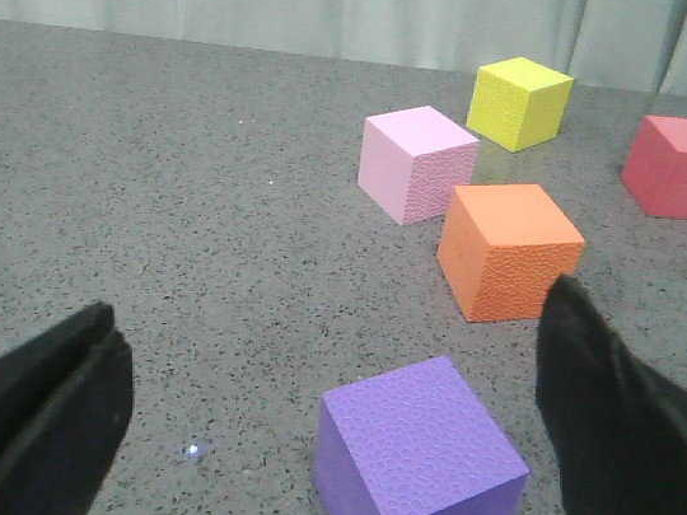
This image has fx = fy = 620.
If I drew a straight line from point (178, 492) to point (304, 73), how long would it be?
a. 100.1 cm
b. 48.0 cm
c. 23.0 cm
b
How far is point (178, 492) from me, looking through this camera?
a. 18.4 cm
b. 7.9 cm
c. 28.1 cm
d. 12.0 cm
c
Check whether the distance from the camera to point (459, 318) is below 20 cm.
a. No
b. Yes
a
